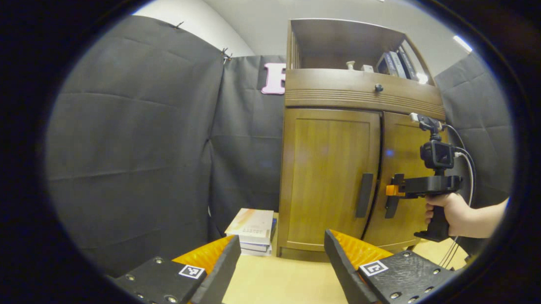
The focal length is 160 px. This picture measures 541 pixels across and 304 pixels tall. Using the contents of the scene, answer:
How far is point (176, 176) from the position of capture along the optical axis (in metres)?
0.791

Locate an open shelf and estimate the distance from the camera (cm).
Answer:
(353, 47), 62.2 cm

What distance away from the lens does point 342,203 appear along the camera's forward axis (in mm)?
418

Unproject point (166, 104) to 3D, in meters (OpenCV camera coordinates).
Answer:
(-0.613, -0.320, 0.744)

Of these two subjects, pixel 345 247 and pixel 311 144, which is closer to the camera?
pixel 345 247

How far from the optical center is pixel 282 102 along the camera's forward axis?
106.6cm

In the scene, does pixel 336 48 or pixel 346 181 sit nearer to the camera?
pixel 346 181

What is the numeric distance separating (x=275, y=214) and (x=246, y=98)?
0.909 metres

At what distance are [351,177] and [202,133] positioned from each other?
35.88 inches

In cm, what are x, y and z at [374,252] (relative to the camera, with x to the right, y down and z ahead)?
(7.9, 8.6, 7.6)

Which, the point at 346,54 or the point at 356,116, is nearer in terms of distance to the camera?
the point at 356,116

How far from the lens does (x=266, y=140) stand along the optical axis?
105.4 centimetres

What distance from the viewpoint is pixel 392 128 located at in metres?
0.364

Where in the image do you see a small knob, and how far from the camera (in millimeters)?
[378,88], 353 millimeters

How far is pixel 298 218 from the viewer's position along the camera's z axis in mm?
462

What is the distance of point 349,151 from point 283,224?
0.343m

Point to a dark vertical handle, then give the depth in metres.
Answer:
(364, 195), 0.367 metres

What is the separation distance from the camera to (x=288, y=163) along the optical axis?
46.4 cm

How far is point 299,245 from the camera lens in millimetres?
466

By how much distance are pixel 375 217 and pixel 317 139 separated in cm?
34.7
